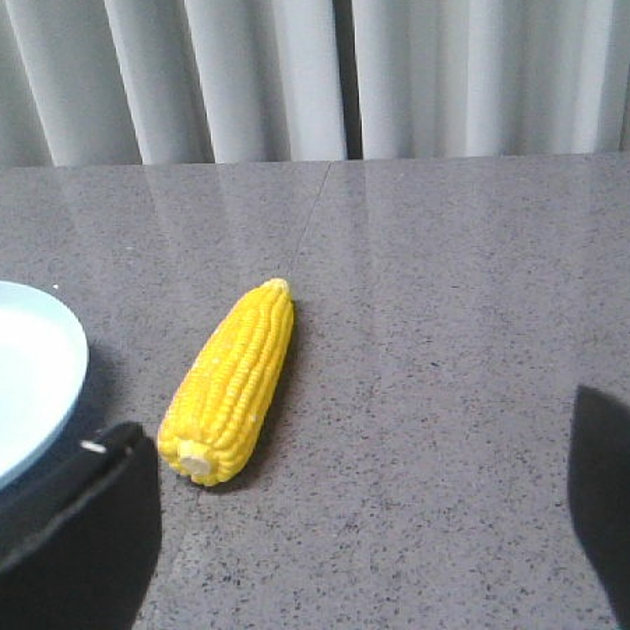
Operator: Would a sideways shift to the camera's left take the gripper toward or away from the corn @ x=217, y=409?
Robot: toward
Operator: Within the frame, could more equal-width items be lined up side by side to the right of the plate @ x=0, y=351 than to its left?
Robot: yes
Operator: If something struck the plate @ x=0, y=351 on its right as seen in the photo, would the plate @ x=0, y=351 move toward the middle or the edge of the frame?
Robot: the edge
